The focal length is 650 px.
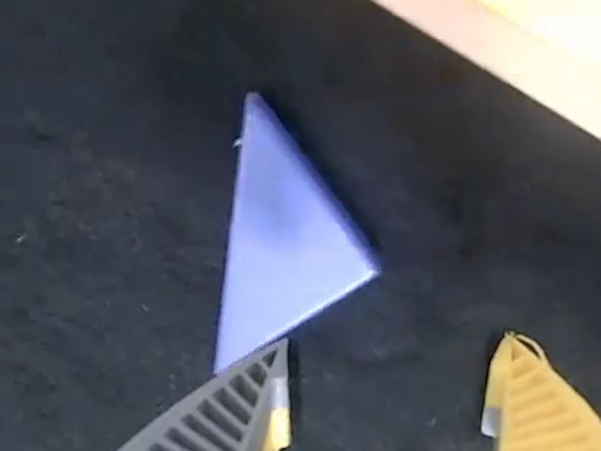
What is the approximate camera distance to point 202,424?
0.325 ft

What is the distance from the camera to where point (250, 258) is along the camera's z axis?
0.15 meters

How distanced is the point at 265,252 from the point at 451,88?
2.08 inches

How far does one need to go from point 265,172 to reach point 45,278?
6.4 cm

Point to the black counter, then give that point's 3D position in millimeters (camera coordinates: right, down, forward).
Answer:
(30, 140), at (-61, -19, 153)

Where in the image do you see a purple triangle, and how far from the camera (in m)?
(281, 232), 0.143 m

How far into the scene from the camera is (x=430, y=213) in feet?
0.48

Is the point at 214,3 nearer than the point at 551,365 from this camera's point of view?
Yes

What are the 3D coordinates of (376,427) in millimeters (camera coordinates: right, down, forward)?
(20, 53, 168)

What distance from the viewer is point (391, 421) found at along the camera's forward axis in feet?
0.55

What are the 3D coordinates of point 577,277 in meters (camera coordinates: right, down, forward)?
(0.065, 0.012, 0.150)

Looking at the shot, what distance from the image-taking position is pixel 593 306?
152mm

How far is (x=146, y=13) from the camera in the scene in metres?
0.14

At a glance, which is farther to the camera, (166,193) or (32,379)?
(32,379)

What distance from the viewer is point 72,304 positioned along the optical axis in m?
0.16

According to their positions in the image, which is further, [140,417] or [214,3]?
[140,417]

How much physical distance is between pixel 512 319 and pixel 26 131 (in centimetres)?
12.1

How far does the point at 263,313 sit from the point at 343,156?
40mm

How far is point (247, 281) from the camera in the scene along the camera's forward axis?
0.484ft

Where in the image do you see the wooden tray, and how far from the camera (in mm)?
(519, 54), 133 mm
